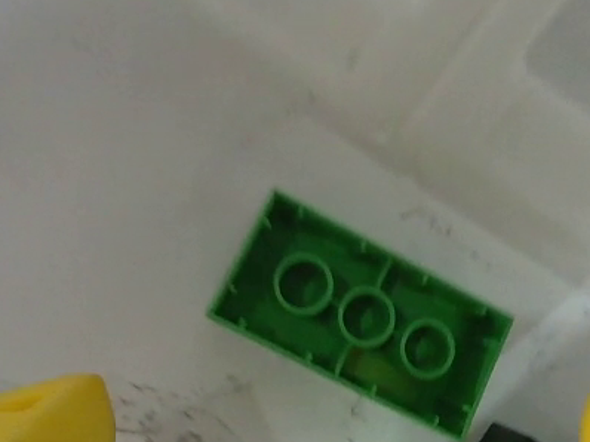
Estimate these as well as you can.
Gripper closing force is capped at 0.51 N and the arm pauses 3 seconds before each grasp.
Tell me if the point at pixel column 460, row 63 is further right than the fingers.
Yes.
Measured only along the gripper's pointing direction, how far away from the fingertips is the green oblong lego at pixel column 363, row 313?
Measured along the approach axis, the fingertips are short of the green oblong lego at pixel column 363, row 313 by 3.9 cm.
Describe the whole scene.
A green oblong toy brick lies upside down on a whitish, scuffed surface, showing its hollow underside with three round tubes. Yellow parts, probably the gripper's fingertips, show at the lower left and at the right edge. Pale, blurry raised shapes fill the upper right, and there is a small dark object at the bottom right.
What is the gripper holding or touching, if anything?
Nothing that can be seen
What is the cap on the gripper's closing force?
0.51 N
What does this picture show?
It shows a close view of an upturned green toy brick on a pale, marked surface, with bits of yellow at the edges of the frame.
